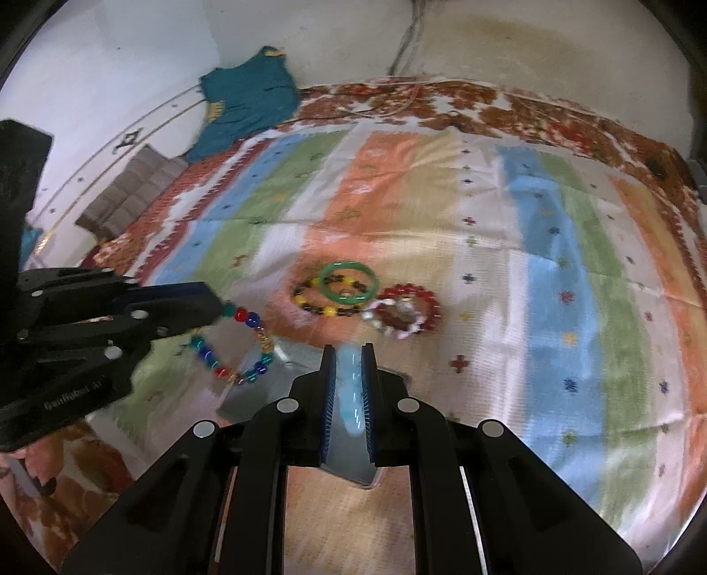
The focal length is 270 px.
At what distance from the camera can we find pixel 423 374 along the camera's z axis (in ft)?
0.839

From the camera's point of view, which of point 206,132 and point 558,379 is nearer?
point 558,379

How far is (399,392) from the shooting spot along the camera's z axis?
0.089 m

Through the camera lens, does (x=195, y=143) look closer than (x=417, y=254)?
No

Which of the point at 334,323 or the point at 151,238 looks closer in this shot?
the point at 334,323

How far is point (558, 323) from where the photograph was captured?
0.253 m

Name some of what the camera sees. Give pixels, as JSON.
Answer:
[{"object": "multicolored bead bracelet", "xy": [233, 345]}]

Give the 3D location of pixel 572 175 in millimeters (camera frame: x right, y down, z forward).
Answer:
(499, -258, 423)

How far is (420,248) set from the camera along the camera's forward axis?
35.0cm

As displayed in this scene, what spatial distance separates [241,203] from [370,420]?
1.715ft

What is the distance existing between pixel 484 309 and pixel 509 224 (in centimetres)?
16.6

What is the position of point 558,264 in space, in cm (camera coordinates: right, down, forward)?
(28.4, -3.5, 29.5)

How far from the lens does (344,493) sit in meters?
0.189

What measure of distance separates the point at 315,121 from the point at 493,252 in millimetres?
686

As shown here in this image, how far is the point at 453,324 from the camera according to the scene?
0.919 feet

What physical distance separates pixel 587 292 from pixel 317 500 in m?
0.400

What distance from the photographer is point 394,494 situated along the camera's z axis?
181mm

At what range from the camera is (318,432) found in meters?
0.070
